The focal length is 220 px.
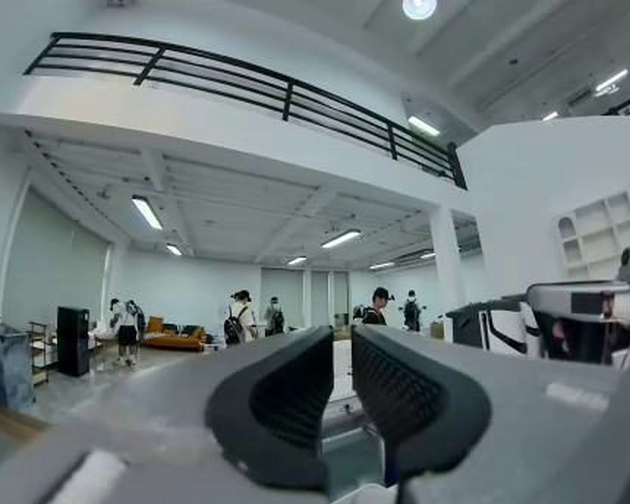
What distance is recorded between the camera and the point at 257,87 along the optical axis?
1.92 m

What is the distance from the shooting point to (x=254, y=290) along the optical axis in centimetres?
580.0

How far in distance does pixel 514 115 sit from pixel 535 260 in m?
4.89

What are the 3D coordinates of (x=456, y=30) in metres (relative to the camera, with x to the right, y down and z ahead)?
(2.554, -3.987, 2.293)

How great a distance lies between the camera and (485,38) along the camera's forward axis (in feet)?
7.37

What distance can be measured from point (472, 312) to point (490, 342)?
307mm

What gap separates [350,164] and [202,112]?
4.506ft

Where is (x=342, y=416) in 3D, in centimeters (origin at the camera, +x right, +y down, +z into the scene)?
(20.7, 146.7, 176.6)

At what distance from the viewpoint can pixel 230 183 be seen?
2.44 meters

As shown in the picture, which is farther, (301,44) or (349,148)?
(301,44)

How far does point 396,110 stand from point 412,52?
5.702 ft

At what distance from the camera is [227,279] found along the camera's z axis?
5.61m

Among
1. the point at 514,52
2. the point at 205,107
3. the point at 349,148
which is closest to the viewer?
the point at 205,107

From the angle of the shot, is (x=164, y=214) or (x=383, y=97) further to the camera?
(x=164, y=214)

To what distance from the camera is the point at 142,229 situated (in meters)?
4.19

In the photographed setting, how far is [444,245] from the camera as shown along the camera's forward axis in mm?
2441

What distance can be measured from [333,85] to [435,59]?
280.9cm

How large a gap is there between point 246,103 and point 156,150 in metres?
0.99

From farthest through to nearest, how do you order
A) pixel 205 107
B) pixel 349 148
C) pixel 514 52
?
pixel 514 52 → pixel 349 148 → pixel 205 107

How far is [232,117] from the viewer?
1.53 metres

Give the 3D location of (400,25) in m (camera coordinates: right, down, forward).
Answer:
(1.471, -3.990, 2.494)

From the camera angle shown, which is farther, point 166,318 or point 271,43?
point 166,318

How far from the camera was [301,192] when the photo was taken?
266.6 centimetres
